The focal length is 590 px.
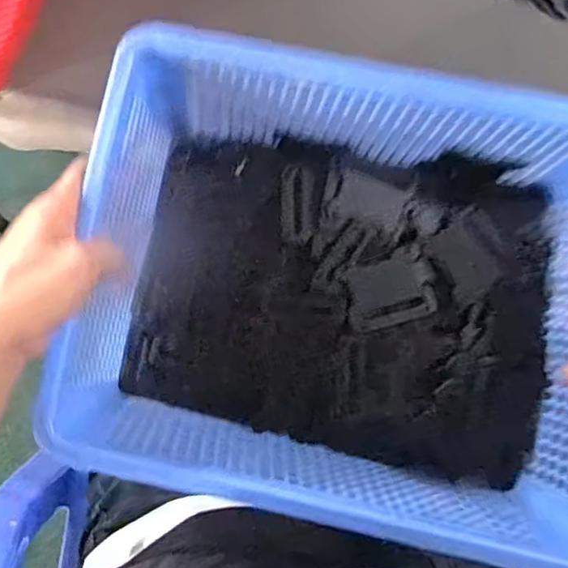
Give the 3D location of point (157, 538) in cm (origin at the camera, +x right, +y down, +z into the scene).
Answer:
(-9.7, 19.1, 45.0)

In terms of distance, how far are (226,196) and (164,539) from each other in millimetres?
260

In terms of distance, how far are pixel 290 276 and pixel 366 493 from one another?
13.1 centimetres

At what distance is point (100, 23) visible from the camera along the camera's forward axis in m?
0.495

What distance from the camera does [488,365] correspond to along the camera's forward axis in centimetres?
37.8

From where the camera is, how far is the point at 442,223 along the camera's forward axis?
387mm

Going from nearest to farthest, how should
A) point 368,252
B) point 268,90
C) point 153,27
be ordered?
1. point 153,27
2. point 268,90
3. point 368,252

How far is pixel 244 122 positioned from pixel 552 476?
27.7cm

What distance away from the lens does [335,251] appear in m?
0.377

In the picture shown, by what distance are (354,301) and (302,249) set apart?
45 millimetres

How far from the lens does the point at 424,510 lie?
13.29 inches

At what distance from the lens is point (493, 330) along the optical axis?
1.251ft

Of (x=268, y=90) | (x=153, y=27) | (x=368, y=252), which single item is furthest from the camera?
(x=368, y=252)

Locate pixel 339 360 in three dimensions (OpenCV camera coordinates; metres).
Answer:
(0.032, 0.046, 0.375)

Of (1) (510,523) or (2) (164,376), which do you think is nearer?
(1) (510,523)

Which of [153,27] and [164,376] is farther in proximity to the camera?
[164,376]

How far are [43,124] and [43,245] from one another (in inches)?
8.67

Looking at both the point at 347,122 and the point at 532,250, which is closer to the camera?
the point at 347,122

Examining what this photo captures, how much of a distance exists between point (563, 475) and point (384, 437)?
95 mm

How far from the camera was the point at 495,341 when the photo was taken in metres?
0.381

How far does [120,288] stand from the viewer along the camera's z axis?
0.370 m

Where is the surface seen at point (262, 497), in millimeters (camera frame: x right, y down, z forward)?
(-13, 106, 306)

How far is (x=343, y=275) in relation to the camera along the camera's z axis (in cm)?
37.6
